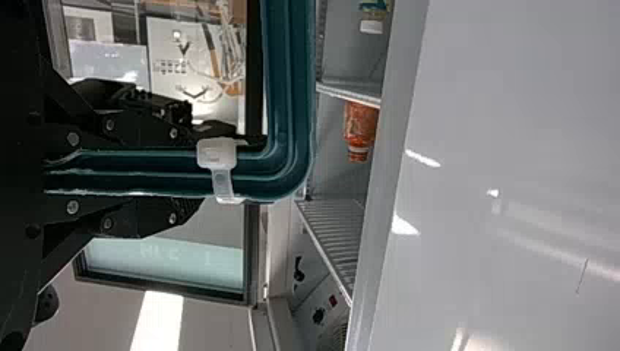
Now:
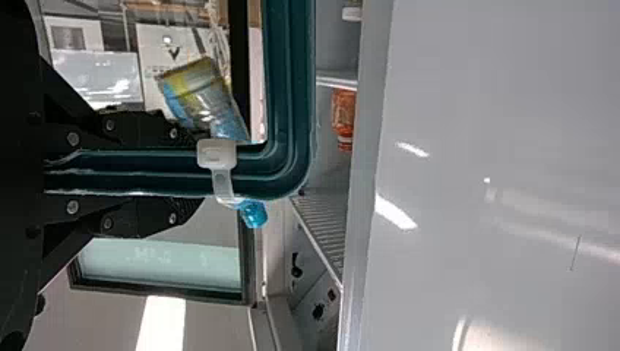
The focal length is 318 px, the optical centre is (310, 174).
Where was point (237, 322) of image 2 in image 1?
[237, 322]
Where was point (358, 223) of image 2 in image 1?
[373, 235]
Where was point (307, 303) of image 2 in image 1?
[308, 307]
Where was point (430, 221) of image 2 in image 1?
[443, 237]
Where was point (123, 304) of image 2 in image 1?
[123, 298]
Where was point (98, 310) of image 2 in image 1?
[97, 303]
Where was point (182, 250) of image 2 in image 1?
[186, 248]
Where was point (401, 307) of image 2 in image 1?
[410, 320]
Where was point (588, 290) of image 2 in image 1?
[593, 310]
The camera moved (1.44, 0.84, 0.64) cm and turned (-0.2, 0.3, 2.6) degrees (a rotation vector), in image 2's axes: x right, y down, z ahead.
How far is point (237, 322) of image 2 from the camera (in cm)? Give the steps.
In image 1: (237, 322)
Lens distortion: small
Without the rotation = (237, 322) rotated by (0.2, -0.3, -2.6) degrees = (242, 324)
Parallax in x = 242 − 237 = 5 px, too small to triangulate
Depth by eye ≈ 195.5 cm
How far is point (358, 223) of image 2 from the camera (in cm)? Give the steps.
In image 1: (373, 235)
Lens distortion: small
Without the rotation = (373, 235) rotated by (0.2, -0.3, -2.6) degrees = (374, 231)
Parallax in x = 374 − 358 = 16 px
Pixels from centre = 374 − 310 = 64 px
Depth = (focal length × move right − pixels from centre × move ahead) / parallax = (318 × 1.44 − 64 × 0.64) / 16 = (457.92 − 40.96) / 16 = 416.96 / 16 = 26.1 cm
